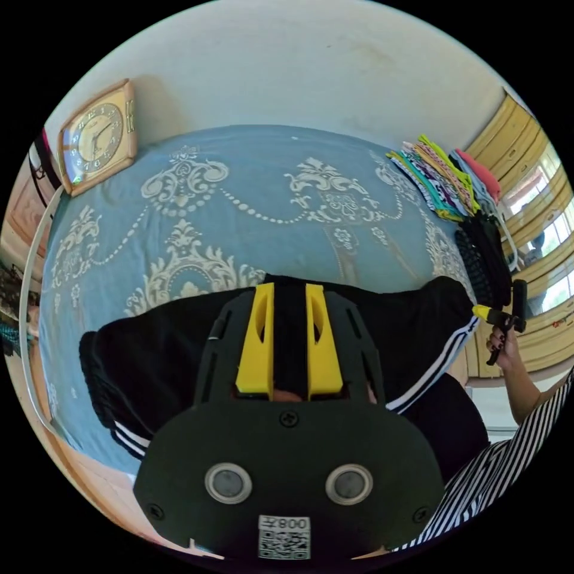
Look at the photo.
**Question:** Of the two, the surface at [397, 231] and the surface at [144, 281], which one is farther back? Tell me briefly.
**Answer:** The surface at [397, 231] is farther.

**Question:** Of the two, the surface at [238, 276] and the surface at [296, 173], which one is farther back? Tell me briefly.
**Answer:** The surface at [296, 173] is farther.

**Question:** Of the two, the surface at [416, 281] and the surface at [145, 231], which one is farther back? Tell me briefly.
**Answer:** The surface at [416, 281] is farther.

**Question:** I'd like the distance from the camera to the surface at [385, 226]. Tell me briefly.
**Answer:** 0.510 m from the camera.

